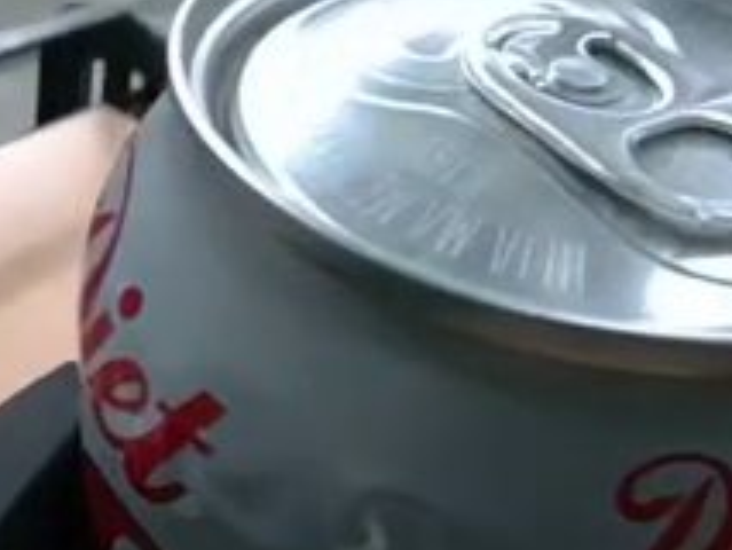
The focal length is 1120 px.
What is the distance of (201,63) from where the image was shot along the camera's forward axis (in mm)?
79

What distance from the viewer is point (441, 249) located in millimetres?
67

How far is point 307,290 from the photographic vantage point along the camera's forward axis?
6.6cm

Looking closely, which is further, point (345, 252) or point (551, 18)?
point (551, 18)

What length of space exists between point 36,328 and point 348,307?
207 millimetres

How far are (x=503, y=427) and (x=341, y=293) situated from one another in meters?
0.012

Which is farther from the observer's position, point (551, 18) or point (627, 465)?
point (551, 18)

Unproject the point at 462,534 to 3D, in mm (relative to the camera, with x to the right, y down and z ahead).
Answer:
(5, 14, 64)

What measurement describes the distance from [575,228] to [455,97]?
0.016m

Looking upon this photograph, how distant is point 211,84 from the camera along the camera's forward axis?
0.255 ft

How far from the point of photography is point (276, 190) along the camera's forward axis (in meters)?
0.069

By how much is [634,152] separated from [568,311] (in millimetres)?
17

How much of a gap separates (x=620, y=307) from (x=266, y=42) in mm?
34

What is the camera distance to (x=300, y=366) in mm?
66

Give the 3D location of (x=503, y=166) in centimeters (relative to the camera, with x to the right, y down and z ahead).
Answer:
(0.9, -0.7, 7.5)

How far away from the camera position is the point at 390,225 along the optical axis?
6.8 centimetres

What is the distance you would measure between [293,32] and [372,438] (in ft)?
0.114

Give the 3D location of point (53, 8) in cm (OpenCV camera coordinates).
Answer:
(-74.8, -63.7, 258.4)

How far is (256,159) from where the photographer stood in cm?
7.2

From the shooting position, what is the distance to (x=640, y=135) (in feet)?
0.254
